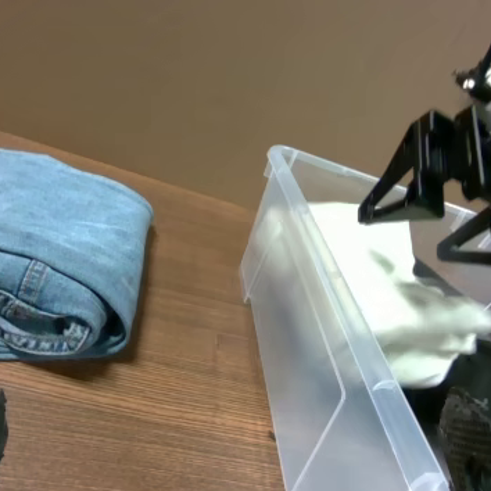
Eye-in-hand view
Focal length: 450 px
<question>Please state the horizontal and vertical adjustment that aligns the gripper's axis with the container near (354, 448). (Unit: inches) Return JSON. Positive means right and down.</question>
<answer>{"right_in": 2, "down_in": 4}</answer>
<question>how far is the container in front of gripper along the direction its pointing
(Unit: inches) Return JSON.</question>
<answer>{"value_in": 3}</answer>
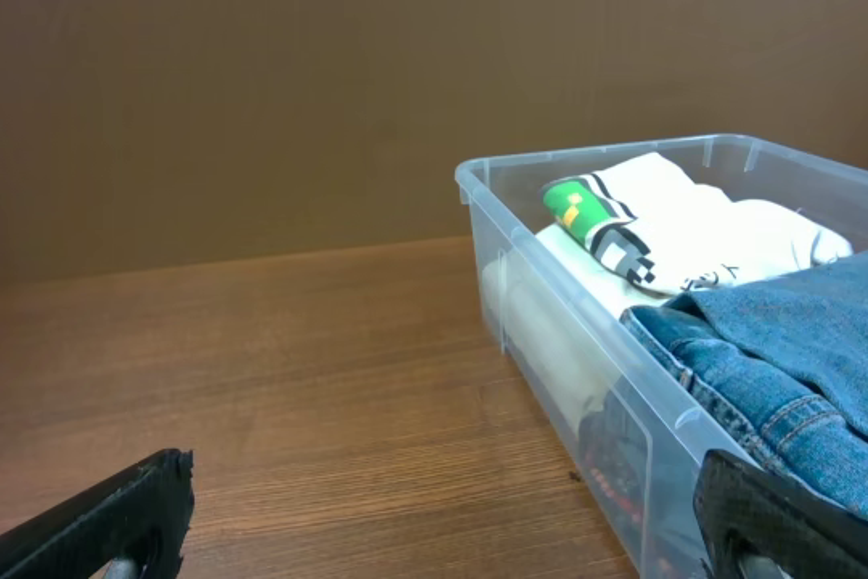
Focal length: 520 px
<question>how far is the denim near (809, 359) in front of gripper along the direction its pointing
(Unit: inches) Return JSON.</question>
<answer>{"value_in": 4}</answer>
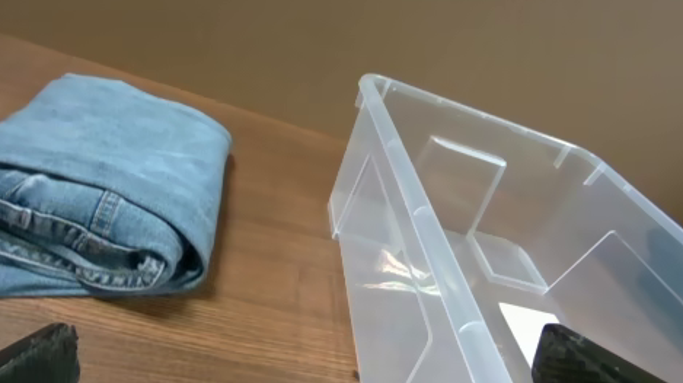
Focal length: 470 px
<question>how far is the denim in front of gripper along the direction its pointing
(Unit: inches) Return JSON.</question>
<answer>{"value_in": 7}</answer>
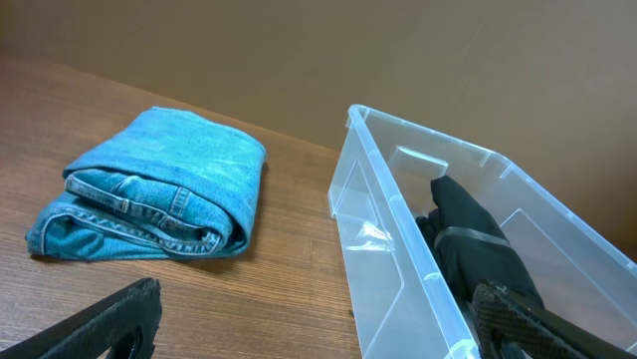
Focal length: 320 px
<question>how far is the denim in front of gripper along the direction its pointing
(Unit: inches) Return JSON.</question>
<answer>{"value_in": 7}</answer>
